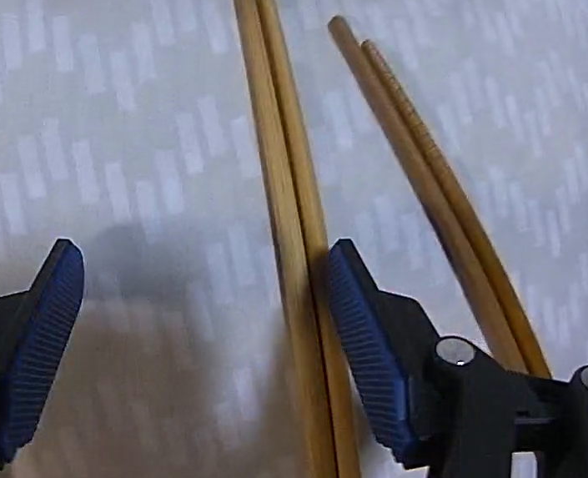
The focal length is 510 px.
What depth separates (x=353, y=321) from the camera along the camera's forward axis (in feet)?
0.360

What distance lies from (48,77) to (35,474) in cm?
11.3

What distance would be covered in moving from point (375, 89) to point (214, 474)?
0.392 feet

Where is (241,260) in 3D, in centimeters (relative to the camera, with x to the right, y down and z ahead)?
(-1.4, 0.6, 13.5)

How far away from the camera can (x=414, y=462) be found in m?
0.080

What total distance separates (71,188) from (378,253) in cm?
8.5

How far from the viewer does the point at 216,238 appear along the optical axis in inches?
5.24

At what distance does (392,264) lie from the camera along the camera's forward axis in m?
0.147

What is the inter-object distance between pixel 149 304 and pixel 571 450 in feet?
0.339

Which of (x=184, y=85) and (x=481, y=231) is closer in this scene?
(x=184, y=85)

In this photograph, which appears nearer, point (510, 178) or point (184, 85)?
point (184, 85)

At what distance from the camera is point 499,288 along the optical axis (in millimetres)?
155

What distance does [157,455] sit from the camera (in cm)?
13.2

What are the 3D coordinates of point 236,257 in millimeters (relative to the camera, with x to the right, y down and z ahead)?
(-15, 5, 135)

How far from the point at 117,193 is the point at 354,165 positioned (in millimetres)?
65

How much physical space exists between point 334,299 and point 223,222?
36 mm

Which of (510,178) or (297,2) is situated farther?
(510,178)

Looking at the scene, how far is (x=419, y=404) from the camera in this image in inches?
3.24

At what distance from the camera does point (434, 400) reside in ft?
0.273

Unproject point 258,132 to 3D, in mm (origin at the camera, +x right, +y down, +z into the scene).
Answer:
(-9, -28, 135)

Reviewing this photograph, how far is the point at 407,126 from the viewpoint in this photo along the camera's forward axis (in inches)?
5.76
